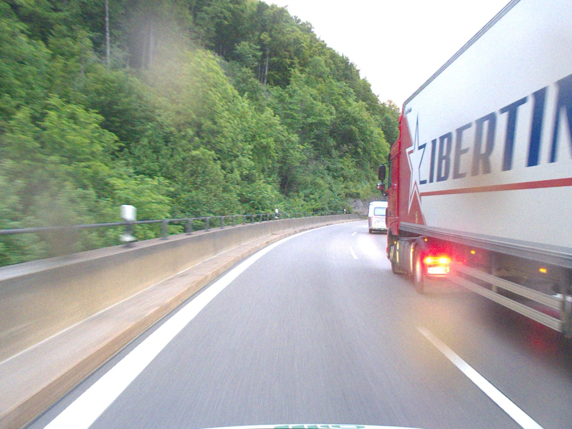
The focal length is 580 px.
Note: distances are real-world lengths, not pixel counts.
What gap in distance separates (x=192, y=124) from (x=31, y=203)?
26456mm

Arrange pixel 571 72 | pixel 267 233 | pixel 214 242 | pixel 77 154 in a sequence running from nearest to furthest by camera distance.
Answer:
pixel 571 72 → pixel 214 242 → pixel 267 233 → pixel 77 154

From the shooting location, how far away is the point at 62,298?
6332 millimetres

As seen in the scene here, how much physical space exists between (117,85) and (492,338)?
52248mm

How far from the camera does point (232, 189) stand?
56.5 m

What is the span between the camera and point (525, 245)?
6349 mm

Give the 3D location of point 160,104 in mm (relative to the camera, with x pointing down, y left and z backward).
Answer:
(-11311, 13610, -62577)

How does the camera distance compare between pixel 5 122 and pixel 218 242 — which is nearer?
pixel 218 242

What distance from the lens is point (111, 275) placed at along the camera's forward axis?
799 cm

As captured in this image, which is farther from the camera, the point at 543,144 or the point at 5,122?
the point at 5,122

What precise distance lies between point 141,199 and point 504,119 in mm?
31782

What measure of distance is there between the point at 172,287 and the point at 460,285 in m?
5.00

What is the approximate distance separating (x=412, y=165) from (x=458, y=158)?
3556mm

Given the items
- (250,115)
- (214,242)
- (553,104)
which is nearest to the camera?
(553,104)

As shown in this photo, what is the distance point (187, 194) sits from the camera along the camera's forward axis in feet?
162

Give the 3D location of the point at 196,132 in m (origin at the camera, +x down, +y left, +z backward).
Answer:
(-8.85, 10.13, -65.21)

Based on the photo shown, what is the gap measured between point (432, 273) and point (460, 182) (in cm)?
259

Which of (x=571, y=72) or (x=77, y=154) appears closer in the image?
(x=571, y=72)

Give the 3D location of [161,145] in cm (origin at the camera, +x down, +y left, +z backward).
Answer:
(-617, 1175, -5428)

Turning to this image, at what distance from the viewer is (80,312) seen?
22.4 feet

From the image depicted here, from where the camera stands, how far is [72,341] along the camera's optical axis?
234 inches

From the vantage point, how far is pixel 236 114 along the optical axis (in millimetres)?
60705

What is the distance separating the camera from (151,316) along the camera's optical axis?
7.44 metres
